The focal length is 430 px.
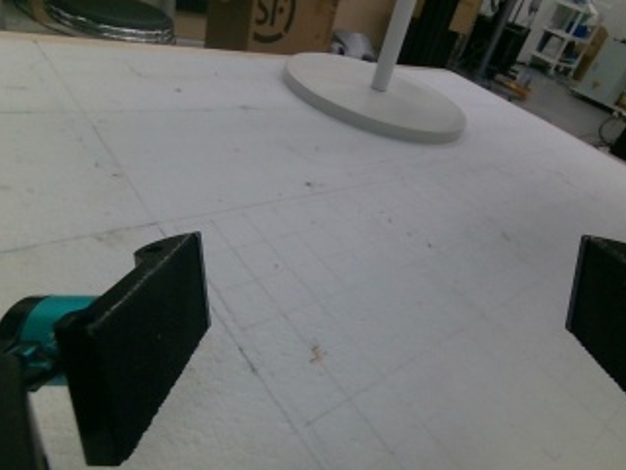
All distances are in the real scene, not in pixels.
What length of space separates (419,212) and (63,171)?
225 millimetres

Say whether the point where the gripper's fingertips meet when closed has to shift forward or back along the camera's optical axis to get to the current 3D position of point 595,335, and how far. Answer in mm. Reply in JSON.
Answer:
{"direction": "back", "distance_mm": 26}

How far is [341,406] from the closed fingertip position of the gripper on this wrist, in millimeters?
78

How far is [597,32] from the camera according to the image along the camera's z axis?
11.131 ft

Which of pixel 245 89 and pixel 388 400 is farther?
pixel 245 89

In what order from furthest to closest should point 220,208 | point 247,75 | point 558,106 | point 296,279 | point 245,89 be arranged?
point 558,106 > point 247,75 > point 245,89 > point 220,208 > point 296,279

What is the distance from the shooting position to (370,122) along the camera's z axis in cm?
40.5

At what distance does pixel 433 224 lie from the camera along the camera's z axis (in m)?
0.30

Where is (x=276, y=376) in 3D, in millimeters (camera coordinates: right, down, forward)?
(-14, 56, 168)

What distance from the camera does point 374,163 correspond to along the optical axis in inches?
14.11

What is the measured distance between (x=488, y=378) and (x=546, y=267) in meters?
0.14

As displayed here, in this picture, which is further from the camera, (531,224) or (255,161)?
(531,224)

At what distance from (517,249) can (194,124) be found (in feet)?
0.85

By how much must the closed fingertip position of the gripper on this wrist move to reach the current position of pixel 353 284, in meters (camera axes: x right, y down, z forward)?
(0.003, 0.019, 0.112)

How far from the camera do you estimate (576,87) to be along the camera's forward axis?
3.58 metres

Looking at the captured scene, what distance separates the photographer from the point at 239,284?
8.05 inches

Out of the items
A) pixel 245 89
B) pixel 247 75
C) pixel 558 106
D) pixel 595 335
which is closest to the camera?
pixel 595 335

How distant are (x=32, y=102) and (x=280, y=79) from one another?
24.8 centimetres

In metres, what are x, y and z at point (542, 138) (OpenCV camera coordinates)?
(0.331, -0.140, 0.585)

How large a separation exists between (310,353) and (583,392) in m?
0.14

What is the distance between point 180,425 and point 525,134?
59.1 centimetres

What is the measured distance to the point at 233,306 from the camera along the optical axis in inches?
7.60

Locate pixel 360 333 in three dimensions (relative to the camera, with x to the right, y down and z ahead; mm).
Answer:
(23, 46, 197)

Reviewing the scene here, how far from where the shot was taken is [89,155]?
26.0cm

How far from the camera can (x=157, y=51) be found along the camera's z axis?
1.454 ft

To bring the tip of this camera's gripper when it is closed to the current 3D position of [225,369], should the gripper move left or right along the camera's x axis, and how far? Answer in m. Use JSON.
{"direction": "left", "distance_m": 0.052}

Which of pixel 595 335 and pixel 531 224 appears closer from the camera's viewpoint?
pixel 595 335
